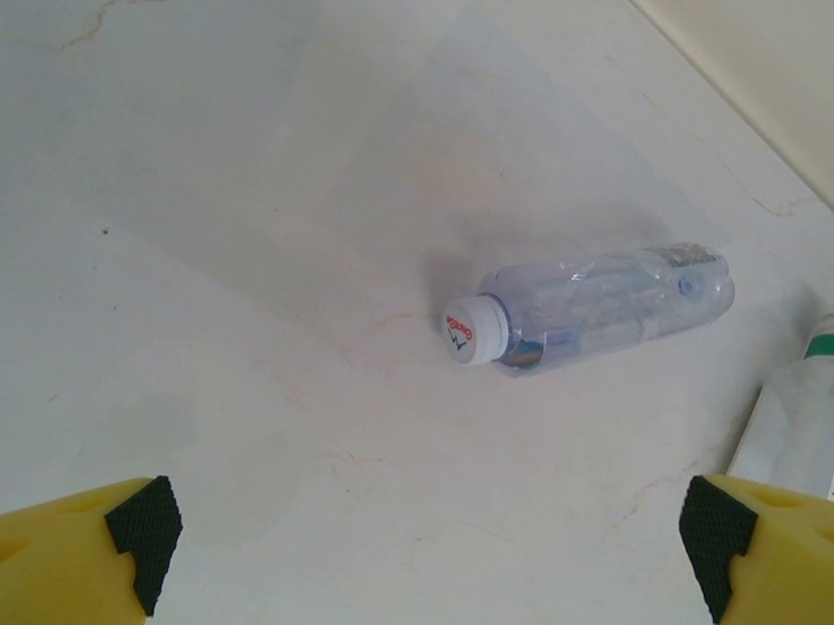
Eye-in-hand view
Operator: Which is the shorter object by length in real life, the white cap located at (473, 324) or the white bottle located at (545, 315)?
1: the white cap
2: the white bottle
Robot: 1
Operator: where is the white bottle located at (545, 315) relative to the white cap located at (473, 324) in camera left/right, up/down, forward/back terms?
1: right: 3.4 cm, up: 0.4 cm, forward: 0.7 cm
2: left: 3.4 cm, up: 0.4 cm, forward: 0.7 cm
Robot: 1
